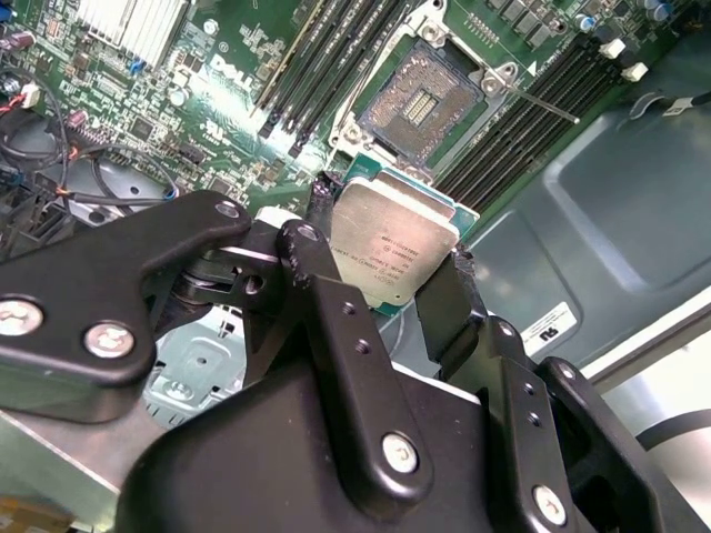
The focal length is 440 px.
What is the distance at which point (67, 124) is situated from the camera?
0.883ft

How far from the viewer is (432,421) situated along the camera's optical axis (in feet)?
0.272

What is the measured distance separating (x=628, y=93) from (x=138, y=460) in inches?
11.87

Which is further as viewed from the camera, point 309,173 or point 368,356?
point 309,173

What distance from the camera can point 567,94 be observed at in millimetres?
257

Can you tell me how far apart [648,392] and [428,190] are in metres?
0.307

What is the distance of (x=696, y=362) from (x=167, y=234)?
406 mm

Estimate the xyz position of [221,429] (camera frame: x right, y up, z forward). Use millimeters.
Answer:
(-18, -23, 60)

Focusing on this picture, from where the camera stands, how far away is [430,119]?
0.874ft

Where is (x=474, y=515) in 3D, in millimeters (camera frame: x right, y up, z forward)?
(19, -40, 69)

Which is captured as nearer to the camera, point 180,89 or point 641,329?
point 641,329

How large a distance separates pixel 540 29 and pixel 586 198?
0.315 feet

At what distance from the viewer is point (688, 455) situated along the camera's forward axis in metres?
0.308

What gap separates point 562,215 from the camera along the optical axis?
0.253 m

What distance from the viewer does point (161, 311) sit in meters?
0.097

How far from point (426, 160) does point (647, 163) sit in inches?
4.75

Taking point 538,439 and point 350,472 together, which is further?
point 538,439

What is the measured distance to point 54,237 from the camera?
0.241 meters

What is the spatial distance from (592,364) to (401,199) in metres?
0.109

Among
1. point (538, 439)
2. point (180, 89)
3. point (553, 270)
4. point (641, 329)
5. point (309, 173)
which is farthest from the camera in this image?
point (309, 173)

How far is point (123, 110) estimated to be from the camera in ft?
0.877

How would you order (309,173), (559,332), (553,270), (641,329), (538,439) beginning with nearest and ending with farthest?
(538,439) < (641,329) < (559,332) < (553,270) < (309,173)

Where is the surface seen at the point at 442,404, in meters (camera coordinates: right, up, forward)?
(0.018, -0.028, 0.089)
